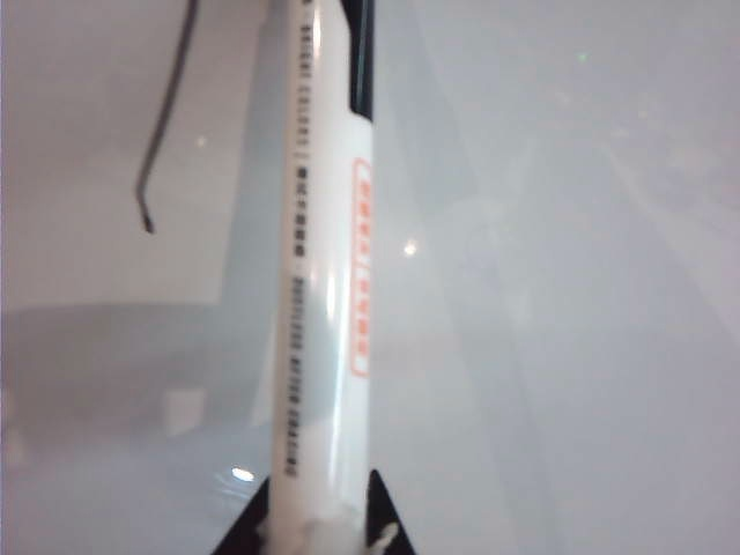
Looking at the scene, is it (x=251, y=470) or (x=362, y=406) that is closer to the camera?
(x=362, y=406)

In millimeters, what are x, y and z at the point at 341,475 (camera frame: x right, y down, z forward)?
(-5, 31, 81)

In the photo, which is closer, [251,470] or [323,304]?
[323,304]

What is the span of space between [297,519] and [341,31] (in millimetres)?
77

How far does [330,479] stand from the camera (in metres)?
0.08

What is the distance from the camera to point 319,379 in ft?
0.27

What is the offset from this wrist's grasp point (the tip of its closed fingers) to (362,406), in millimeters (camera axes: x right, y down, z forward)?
(7, -16, -9)

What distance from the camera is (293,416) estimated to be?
8.1cm

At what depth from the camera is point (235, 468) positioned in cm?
21.9

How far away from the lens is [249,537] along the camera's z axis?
0.08 meters

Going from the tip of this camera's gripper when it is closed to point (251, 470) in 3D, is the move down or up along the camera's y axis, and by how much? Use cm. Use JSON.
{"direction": "down", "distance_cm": 4.3}

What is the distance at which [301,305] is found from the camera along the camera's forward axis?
0.269ft

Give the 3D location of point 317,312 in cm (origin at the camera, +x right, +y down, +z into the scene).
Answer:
(-0.9, 0.6, 8.2)

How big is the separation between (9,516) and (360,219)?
263 millimetres

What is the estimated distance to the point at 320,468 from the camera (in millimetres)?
80

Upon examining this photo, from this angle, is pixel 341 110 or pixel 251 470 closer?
pixel 341 110

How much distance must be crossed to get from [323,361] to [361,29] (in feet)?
0.18

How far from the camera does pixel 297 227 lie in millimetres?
83

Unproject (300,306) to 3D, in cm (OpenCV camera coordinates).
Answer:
(-1.2, 0.5, 8.2)

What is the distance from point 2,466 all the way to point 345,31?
0.800 feet

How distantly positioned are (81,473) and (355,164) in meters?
0.21

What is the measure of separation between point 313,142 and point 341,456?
4.9cm

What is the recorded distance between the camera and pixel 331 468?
81 millimetres

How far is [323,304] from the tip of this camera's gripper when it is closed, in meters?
0.04
